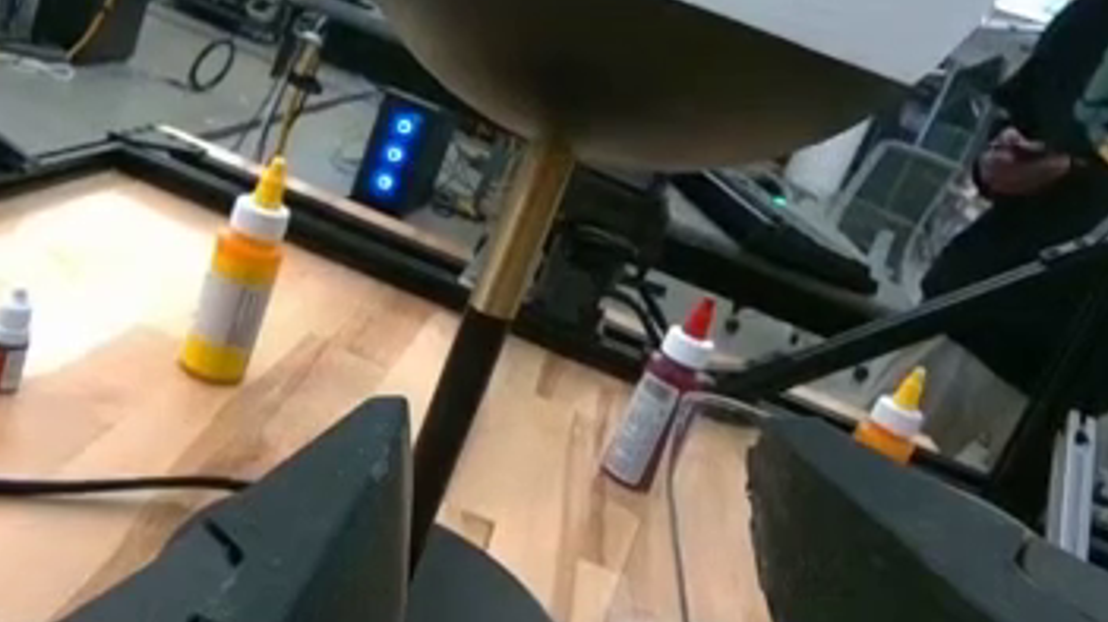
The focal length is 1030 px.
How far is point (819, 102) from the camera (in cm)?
26.3
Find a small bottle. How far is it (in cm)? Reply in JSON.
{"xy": [1, 352], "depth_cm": 48.1}
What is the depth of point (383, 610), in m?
0.09
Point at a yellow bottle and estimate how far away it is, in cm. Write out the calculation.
Pixel: (247, 257)
Edge pixels: (208, 381), (278, 158)
Span in pixels = sqrt((278 - 208)**2 + (381 - 158)**2) = 234 px
True span ~ 13.2 cm
Distance from the camera = focal length * true span / span in pixels = 1030 * 13.2 / 234 = 58.1 cm
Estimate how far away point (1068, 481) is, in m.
0.69
